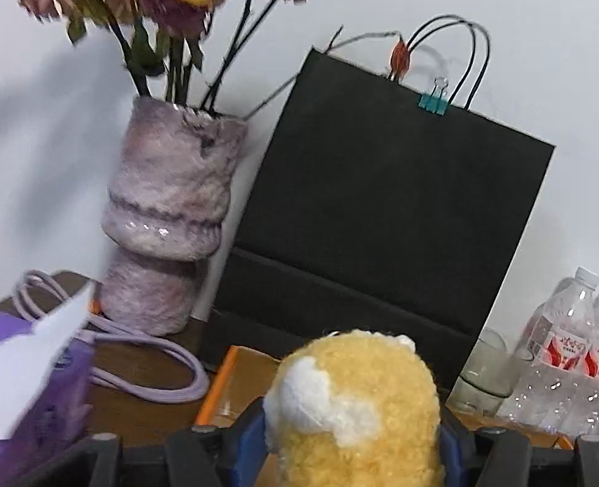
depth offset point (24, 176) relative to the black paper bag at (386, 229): 15.6 cm
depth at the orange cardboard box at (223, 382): 30.3 cm
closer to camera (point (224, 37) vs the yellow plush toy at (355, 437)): The yellow plush toy at (355, 437)
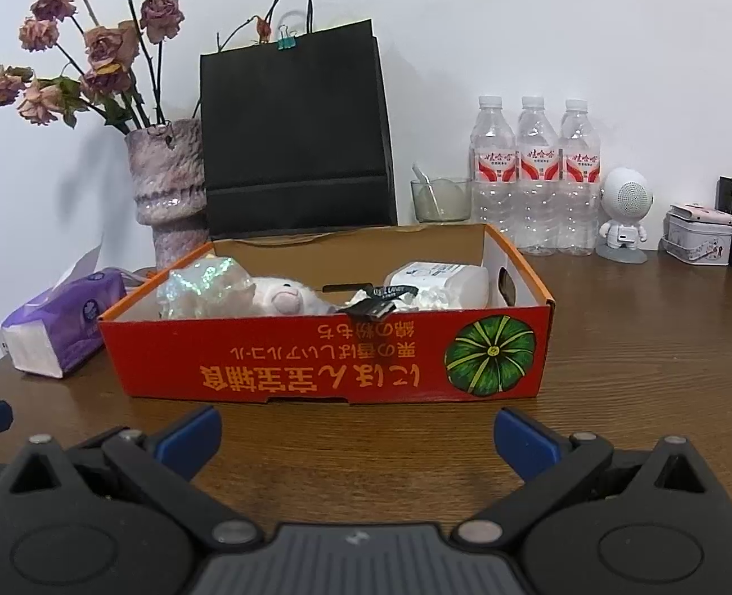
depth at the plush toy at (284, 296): 30.8 cm
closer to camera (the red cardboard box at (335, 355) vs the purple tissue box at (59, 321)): The red cardboard box
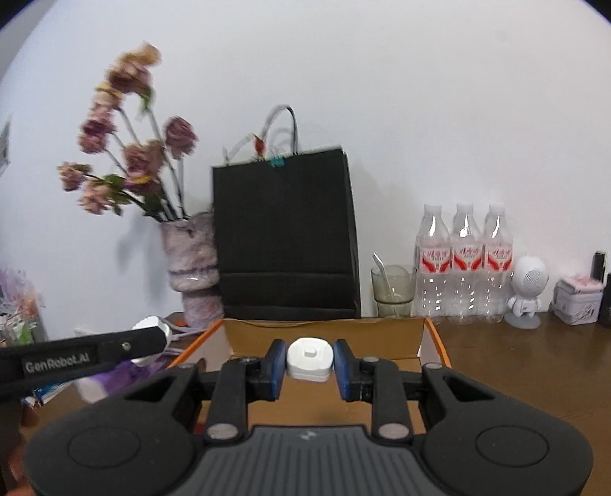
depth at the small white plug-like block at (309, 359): 11.1 cm
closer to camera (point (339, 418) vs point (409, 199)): Point (339, 418)
